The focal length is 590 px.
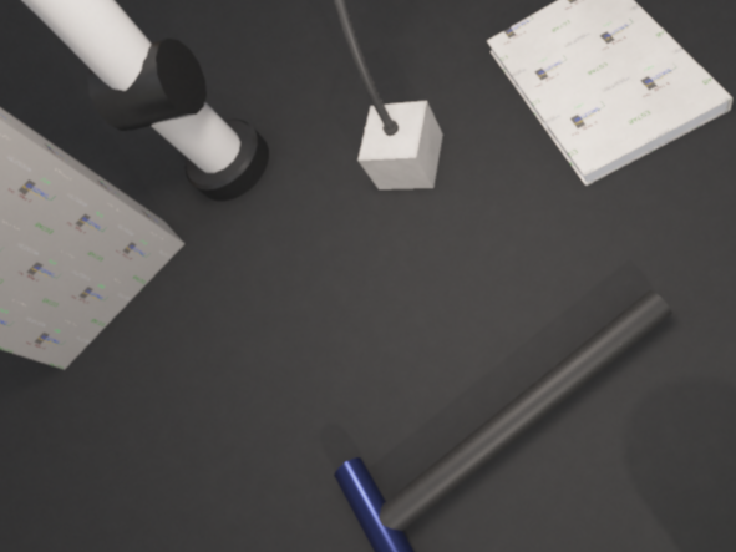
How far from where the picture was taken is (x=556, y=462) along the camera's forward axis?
467 mm

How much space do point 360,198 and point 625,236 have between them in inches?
10.75

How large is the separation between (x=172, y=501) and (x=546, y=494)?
1.141 ft

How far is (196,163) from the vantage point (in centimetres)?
68.7

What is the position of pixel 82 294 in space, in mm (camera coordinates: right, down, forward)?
(-310, 19, 667)

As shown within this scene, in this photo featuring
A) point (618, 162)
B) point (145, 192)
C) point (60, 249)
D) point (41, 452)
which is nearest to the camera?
point (618, 162)

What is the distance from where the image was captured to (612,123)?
0.539m

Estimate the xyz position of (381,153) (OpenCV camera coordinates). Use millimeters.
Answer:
(14, -120, 576)

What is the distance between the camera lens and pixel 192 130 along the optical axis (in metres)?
0.635

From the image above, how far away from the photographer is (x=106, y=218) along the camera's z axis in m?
0.631

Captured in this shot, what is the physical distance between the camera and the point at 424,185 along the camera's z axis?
607 millimetres

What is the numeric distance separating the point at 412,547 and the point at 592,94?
43.9 centimetres

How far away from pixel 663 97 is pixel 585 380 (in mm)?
275

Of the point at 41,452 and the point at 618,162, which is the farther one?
the point at 41,452

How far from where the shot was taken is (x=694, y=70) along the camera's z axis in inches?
20.76

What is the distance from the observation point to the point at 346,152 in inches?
26.62
